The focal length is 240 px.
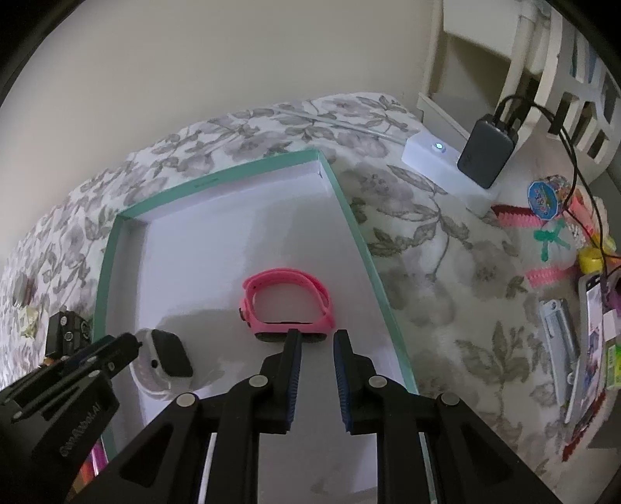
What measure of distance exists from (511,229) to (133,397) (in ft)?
1.357

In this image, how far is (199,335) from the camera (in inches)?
6.23

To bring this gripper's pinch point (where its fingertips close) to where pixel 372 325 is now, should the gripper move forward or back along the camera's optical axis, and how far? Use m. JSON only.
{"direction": "forward", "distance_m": 0.028}

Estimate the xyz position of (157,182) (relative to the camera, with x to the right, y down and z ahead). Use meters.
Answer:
(-0.203, -0.117, 0.244)

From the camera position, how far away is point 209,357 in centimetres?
15.1

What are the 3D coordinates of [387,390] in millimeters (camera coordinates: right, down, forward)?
(24, 39, 70)

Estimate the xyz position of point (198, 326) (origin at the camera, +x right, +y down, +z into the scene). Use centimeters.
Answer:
(-8.7, 4.0, 16.1)

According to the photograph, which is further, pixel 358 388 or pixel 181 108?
pixel 181 108

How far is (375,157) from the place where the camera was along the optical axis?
0.787 feet

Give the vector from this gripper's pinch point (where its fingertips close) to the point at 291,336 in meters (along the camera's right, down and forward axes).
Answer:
(-0.012, -0.007, -0.022)

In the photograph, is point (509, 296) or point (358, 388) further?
point (509, 296)

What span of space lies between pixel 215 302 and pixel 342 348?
11.4 cm

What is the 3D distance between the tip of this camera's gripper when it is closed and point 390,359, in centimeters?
5.5

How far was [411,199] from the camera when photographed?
0.210 m

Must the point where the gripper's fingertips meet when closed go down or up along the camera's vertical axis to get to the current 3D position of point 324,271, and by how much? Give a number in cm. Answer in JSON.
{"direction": "up", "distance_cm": 3.8}

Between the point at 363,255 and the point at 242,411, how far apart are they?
0.125 meters

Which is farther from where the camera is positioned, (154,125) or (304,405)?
(154,125)

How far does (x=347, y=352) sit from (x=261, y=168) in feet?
0.607

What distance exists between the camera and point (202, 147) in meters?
0.270

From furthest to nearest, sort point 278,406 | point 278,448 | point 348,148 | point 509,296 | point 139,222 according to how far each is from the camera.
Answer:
point 348,148 > point 139,222 > point 509,296 > point 278,448 > point 278,406

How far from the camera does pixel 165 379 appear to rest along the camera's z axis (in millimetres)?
116

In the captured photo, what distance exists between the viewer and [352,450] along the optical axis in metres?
0.120

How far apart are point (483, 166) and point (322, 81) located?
0.302 meters

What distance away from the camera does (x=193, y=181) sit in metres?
0.196

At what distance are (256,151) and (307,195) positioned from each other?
0.104m

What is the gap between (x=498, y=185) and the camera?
18.2 cm

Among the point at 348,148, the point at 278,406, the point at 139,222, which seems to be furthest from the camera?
the point at 348,148
